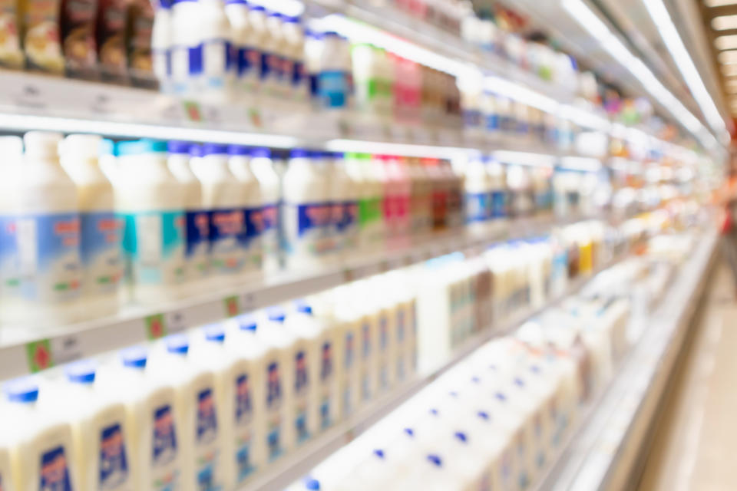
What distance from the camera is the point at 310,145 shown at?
1836mm

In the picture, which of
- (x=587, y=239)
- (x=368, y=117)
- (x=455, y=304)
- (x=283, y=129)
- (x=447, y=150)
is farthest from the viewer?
(x=587, y=239)

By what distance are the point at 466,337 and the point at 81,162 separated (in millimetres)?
1590

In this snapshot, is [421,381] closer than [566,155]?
Yes

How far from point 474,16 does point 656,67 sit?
275 centimetres

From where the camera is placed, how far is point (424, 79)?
2.10 meters

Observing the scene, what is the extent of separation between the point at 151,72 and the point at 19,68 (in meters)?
0.26

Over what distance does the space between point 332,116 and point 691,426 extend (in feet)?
11.3

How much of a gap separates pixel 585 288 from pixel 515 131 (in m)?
2.29

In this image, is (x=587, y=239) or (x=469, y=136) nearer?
(x=469, y=136)

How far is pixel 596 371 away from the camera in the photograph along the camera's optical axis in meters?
3.39

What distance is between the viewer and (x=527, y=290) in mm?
2961

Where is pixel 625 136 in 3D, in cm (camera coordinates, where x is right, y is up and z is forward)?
(216, 91, 524)

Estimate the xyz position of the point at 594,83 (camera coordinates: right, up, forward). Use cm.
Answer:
(166, 119, 459)

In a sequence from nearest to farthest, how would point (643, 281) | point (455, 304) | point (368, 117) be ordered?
point (368, 117) < point (455, 304) < point (643, 281)

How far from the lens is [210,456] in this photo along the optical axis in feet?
3.91

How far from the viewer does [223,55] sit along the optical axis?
1326mm

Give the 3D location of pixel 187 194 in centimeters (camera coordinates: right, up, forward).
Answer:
(-34, 9, 116)

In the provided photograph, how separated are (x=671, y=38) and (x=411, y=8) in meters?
3.17

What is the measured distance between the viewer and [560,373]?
281 cm

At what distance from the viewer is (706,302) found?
25.8ft

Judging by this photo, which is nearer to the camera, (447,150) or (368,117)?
(368,117)

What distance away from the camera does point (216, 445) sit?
121 centimetres
